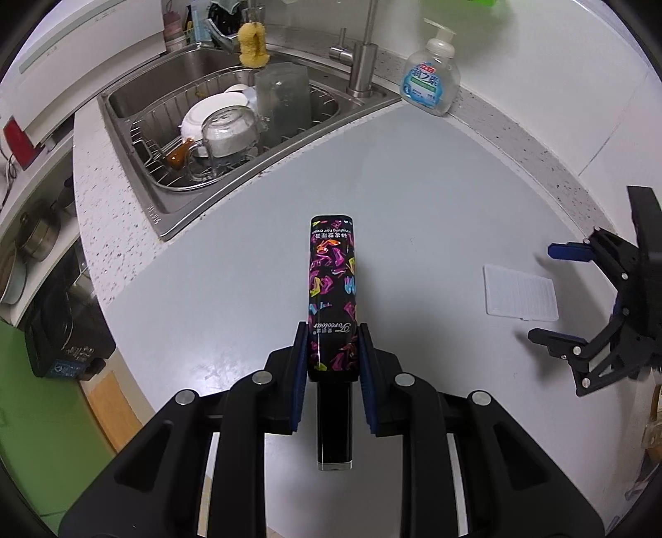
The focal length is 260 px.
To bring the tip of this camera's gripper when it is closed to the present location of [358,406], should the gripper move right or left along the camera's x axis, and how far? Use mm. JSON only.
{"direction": "right", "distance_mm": 20}

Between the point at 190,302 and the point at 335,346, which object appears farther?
the point at 190,302

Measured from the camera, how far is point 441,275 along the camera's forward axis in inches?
8.11

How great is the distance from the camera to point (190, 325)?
17.0 centimetres

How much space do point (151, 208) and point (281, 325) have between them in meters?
0.180

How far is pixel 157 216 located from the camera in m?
0.201

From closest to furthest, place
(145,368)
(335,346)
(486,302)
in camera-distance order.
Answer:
1. (335,346)
2. (145,368)
3. (486,302)

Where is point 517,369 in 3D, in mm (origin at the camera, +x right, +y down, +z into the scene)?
(173, 94, 173)

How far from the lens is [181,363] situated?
157 mm

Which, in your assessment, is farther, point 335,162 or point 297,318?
point 335,162

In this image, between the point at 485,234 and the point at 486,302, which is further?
the point at 485,234

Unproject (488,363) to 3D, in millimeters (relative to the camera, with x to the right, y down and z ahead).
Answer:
(135, 81, 175)

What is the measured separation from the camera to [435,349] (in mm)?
178

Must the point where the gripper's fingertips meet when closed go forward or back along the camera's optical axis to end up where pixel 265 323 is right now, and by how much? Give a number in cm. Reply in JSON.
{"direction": "forward", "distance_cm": 4.7}

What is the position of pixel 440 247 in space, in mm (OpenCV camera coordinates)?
(101, -19, 218)

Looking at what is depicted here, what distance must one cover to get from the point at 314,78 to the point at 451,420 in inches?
19.21

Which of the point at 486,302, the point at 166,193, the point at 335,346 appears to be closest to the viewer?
the point at 335,346

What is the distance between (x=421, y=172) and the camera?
260 millimetres

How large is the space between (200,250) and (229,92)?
346 mm

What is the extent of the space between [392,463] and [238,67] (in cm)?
65.6

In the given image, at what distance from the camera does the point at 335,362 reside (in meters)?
0.104

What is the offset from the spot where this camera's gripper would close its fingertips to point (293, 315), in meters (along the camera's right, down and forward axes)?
(-0.027, 0.000, 0.051)

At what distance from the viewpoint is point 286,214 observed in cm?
21.8

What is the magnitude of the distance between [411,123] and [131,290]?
39.1cm

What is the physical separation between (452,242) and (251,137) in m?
0.274

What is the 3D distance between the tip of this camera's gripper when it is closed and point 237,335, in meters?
0.080

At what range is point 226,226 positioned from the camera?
20.8 centimetres
